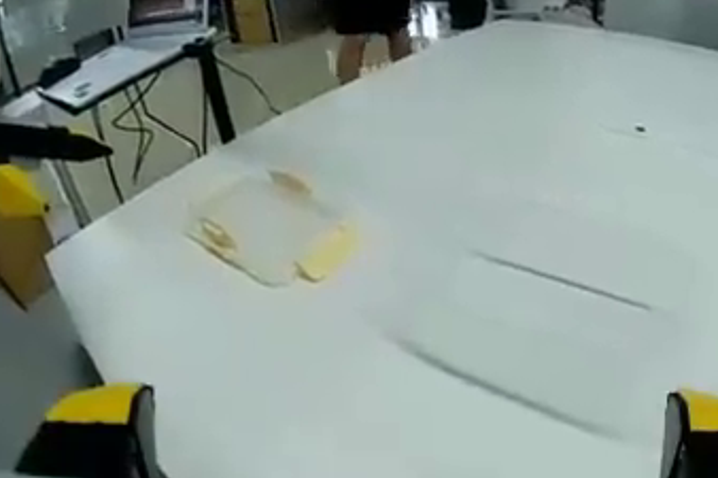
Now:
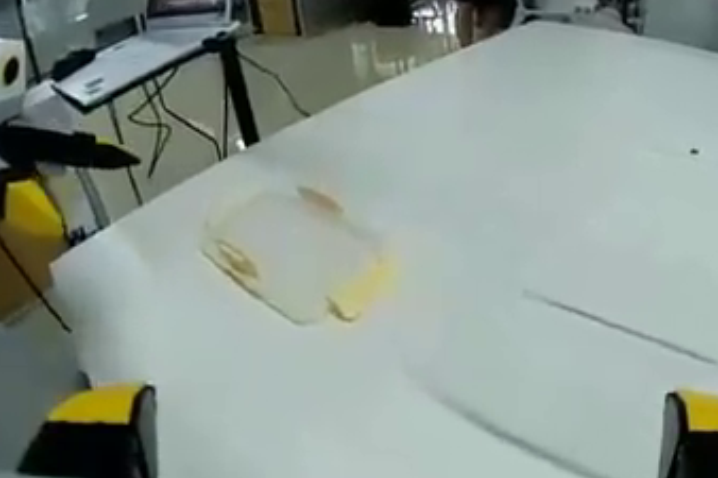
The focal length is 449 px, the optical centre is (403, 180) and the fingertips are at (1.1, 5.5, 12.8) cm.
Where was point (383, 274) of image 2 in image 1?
[350, 243]
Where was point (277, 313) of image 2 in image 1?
[251, 279]
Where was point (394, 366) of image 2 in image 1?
[362, 322]
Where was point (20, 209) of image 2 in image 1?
[0, 192]
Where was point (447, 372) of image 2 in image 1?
[414, 327]
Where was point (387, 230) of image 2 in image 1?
[355, 207]
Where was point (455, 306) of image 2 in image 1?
[413, 268]
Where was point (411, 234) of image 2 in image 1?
[377, 210]
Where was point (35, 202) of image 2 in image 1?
[15, 183]
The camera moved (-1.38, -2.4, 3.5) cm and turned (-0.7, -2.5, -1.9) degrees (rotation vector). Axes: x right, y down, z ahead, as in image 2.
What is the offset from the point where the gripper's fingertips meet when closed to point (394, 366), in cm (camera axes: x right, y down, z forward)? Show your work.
Match in image 1: (362, 322)
Lens distortion: too large to triangulate
Depth ≈ 27.0 cm
Right of the camera ≈ -0.6 cm
Down from the camera ≈ 11.9 cm
From the fingertips = (right, down, depth) - fingertips = (-0.6, 11.9, 27.0) - (1.1, 5.5, 12.8) = (-1.7, 6.4, 14.2) cm
Is that point where the fingertips would close? no
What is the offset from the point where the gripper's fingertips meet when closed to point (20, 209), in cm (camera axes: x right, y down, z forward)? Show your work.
Match in image 1: (0, 192)
Lens distortion: too large to triangulate
Depth ≈ 19.5 cm
Right of the camera ≈ -23.0 cm
Down from the camera ≈ 1.7 cm
From the fingertips = (right, down, depth) - fingertips = (-23.0, 1.7, 19.5) - (1.1, 5.5, 12.8) = (-24.1, -3.8, 6.7) cm
Is that point where the fingertips would close? no
